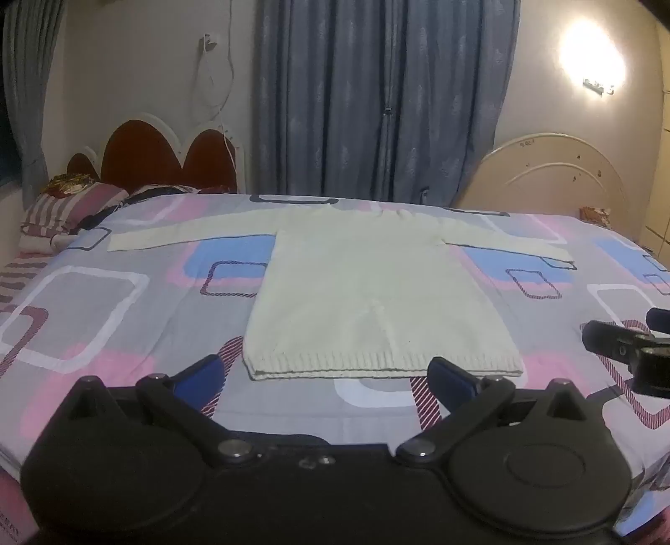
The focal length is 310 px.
[INFO] the point at 387,143 vs the bed sheet at 125,336 farther: point at 387,143
[INFO] farther one between the small cream knit sweater at 368,294 and the point at 144,141: point at 144,141
[INFO] viewer distance to the cream headboard at 557,176 (metres): 1.59
[INFO] distance from camera to the red headboard at 167,155 (metres): 1.59
[INFO] straight-line distance the small cream knit sweater at 368,294 to the point at 582,315 (metres): 0.43
[INFO] the red headboard at 167,155 distance from the point at 144,141 (metres): 0.20
[INFO] sensor-to-point at 261,379 distance (metres): 0.35
[INFO] depth at the point at 339,30 (metres): 1.23
